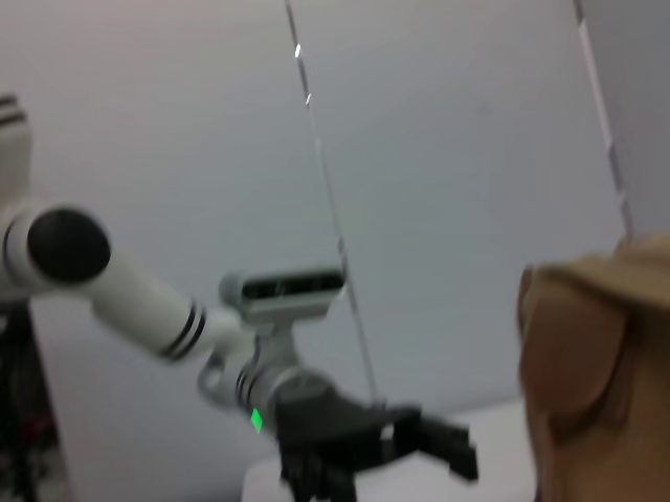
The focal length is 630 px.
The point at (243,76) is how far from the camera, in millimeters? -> roughly 888 millimeters
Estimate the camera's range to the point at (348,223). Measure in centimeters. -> roughly 91.5 centimeters
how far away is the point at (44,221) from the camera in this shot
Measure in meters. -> roughly 0.482 meters
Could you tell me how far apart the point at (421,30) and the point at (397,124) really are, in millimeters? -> roughly 138 millimeters
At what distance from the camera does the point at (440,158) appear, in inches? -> roughly 36.6 inches
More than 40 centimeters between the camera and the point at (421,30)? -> yes
